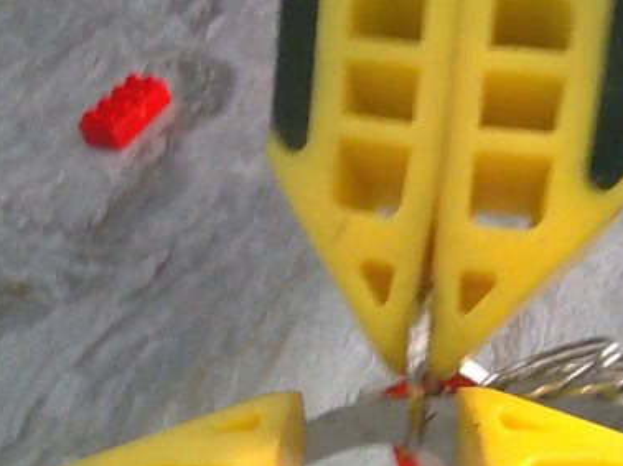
Question: What does the red block seen at 119,117 measure across? Answer in mm. A rough figure will do.
Answer: 36 mm

Question: Work out how long the red block seen at 119,117 is. Answer in mm. A rough figure will do.
Answer: 68 mm

Question: Please tell me the depth of the red block seen at 119,117 as seen from the camera. Answer in mm. A rough figure will do.
Answer: 443 mm

